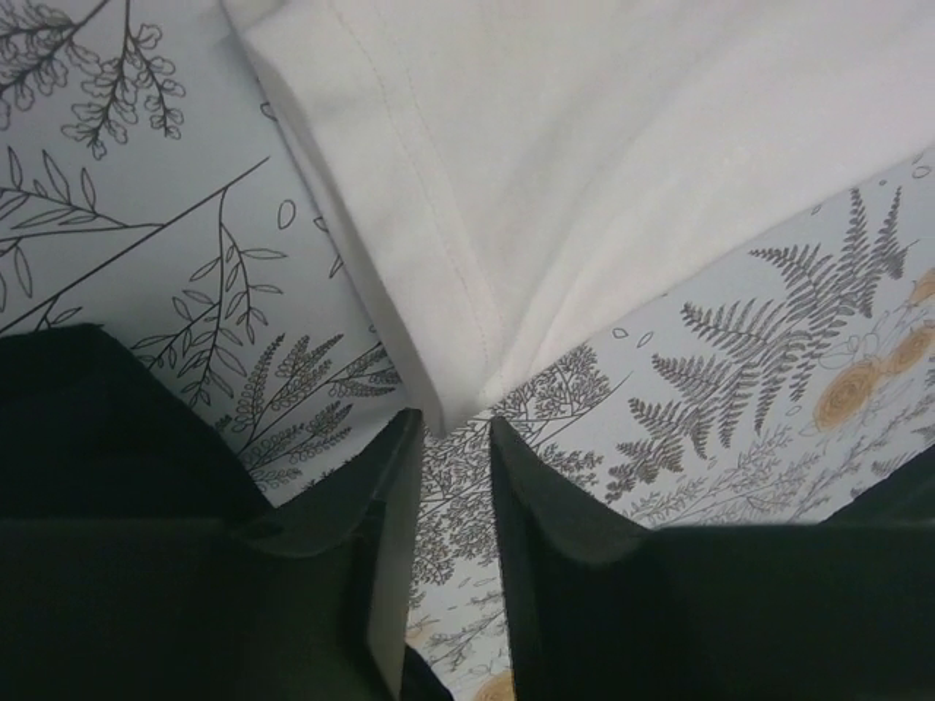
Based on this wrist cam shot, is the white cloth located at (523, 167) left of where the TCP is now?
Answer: No
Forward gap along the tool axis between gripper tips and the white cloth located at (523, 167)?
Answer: 4.2 cm
